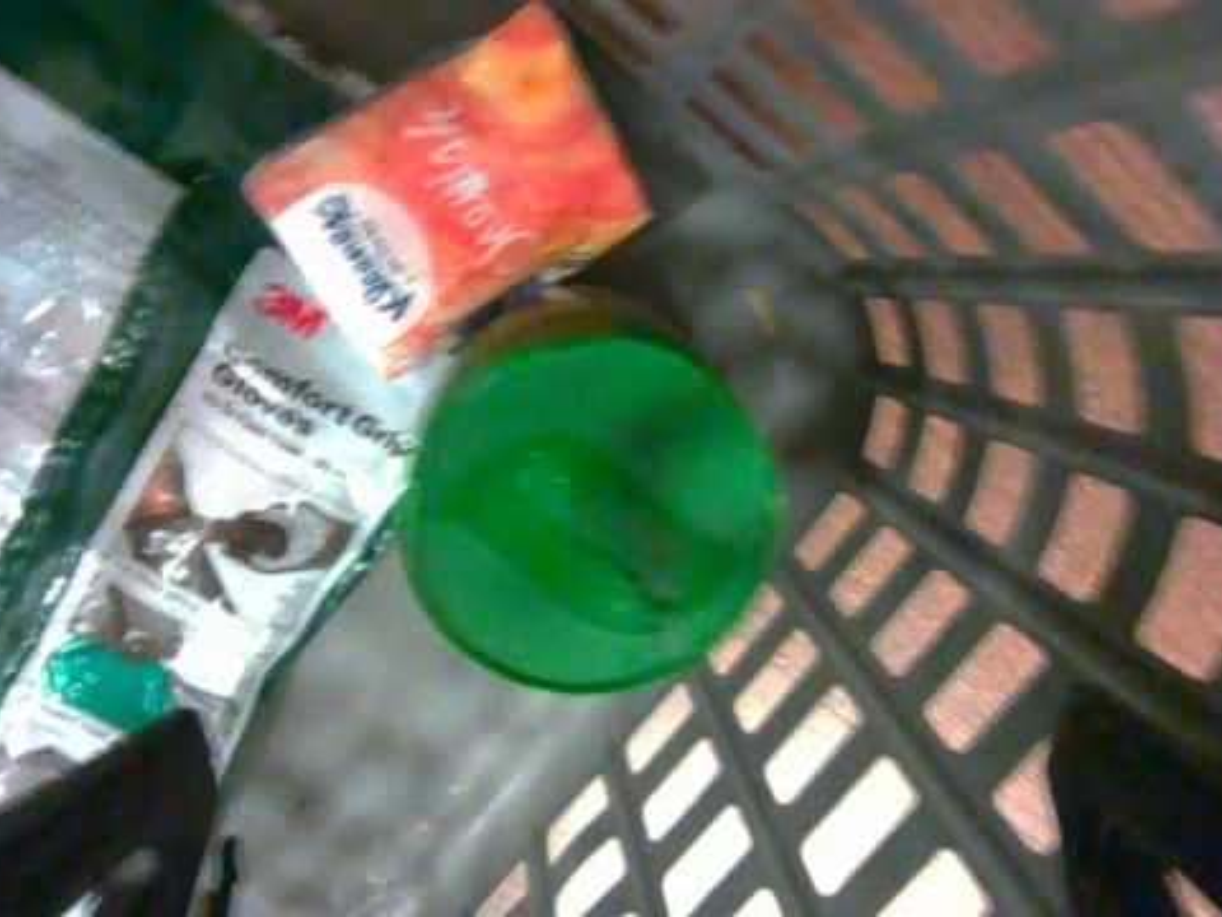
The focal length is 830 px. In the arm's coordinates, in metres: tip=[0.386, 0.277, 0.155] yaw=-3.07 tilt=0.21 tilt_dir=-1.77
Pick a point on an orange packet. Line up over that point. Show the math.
Orange packet: at (454, 189)
Where the gripper would land: (592, 571)
Gap right in the image ≈ -0.026 m
Gap up in the image ≈ 0.067 m
Image right, in the arm's axes = (cos(yaw), sin(yaw)) = (cos(-3.07), sin(-3.07)) = (-0.997, -0.072)
Image up, in the arm's axes = (-sin(yaw), cos(yaw)) = (0.072, -0.997)
Move = gap right * image right + gap up * image up = -0.026 * (-0.997, -0.072) + 0.067 * (0.072, -0.997) = (0.031, -0.065) m
New position = tip + move = (0.386, 0.277) + (0.031, -0.065) = (0.417, 0.212) m
Length of the move = sqrt(0.031^2 + (-0.065)^2) = 0.072 m
Lined up to begin with (within 0.02 m)? 0.072 >= 0.02, so no
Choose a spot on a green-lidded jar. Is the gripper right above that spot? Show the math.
Green-lidded jar: at (591, 508)
Where the gripper would land: (592, 571)
Gap right in the image ≈ 0.000 m
Gap up in the image ≈ 0.011 m
Image right, in the arm's axes = (cos(yaw), sin(yaw)) = (cos(-3.07), sin(-3.07)) = (-0.997, -0.072)
Image up, in the arm's axes = (-sin(yaw), cos(yaw)) = (0.072, -0.997)
Move = gap right * image right + gap up * image up = 0.000 * (-0.997, -0.072) + 0.011 * (0.072, -0.997) = (0.001, -0.011) m
New position = tip + move = (0.386, 0.277) + (0.001, -0.011) = (0.387, 0.266) m
Length of the move = sqrt(0.001^2 + (-0.011)^2) = 0.011 m
Lined up (within 0.02 m)? 0.011 < 0.02, so yes
